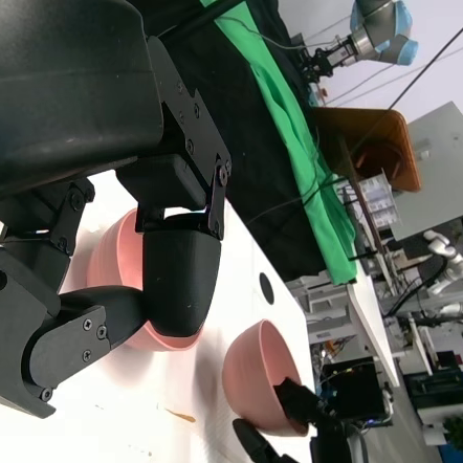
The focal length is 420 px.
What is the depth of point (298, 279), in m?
1.20
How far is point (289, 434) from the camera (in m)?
0.38
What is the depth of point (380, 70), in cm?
157.9
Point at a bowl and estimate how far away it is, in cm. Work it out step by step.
Pixel: (260, 361)
Opposite edges: (246, 330), (275, 434)
Apparent size = √((275 - 246)² + (434 - 330)²) = 108 px
Physical size ≈ 10.1 cm
Distance from the camera = focal length × physical size / apparent size = 420 × 10.1 / 108 = 39.3 cm
